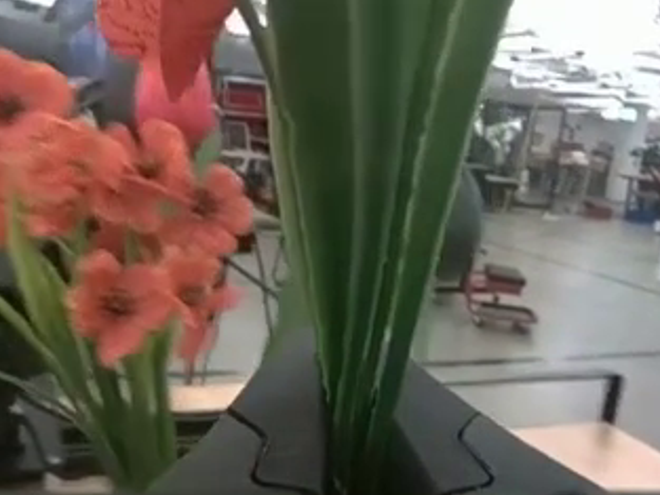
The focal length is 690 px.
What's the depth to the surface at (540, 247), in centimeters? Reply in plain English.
From the lens, the surface at (540, 247) is about 525.4 centimeters away.

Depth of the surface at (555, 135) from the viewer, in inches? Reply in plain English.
The distance between the lens and the surface at (555, 135) is 202.7 inches.

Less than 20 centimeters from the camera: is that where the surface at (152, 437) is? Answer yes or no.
No

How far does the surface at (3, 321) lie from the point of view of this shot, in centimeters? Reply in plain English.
From where the picture was taken, the surface at (3, 321) is about 50.6 centimeters away.

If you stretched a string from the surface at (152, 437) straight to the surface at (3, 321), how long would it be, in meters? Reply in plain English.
The surface at (3, 321) lies at a distance from the surface at (152, 437) of about 0.305 meters.

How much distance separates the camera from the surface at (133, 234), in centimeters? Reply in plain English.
Measured from the camera, the surface at (133, 234) is 23.2 centimeters away.

